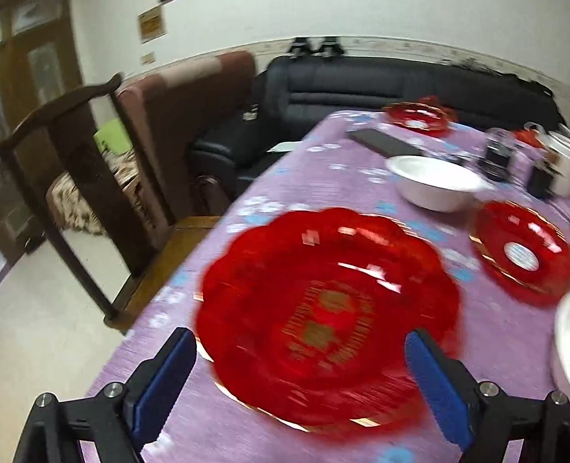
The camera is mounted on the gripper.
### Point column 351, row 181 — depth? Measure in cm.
roughly 39.6cm

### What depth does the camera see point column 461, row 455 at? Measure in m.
roughly 0.116m

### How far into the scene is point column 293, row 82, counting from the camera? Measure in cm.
roughly 142.7cm

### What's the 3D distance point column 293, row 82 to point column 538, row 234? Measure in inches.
roughly 57.9in

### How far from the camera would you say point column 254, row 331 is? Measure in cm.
roughly 21.6cm

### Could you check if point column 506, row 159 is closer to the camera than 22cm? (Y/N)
N

